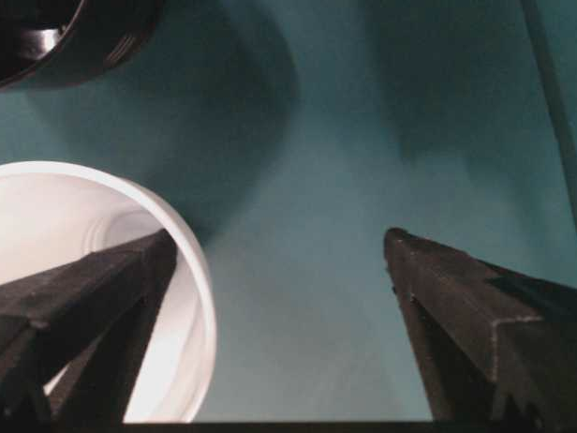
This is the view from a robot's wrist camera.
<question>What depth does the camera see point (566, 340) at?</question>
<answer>6.4 cm</answer>
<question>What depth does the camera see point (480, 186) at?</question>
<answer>19.9 cm</answer>
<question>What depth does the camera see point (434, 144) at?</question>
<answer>19.7 cm</answer>
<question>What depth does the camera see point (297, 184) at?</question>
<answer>20.2 cm</answer>
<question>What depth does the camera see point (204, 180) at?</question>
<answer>20.6 cm</answer>
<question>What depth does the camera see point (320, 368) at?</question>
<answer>21.7 cm</answer>
